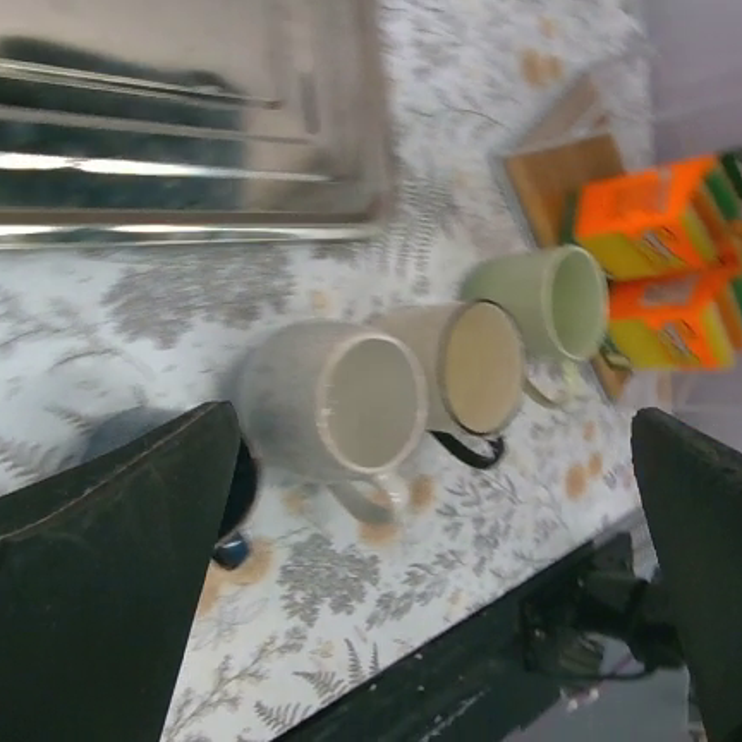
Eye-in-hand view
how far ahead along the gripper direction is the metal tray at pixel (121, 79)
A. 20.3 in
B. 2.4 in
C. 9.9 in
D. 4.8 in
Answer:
C
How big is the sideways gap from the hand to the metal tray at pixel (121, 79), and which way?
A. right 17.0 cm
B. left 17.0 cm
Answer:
B
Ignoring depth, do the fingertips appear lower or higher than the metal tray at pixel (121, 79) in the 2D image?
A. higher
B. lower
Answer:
B
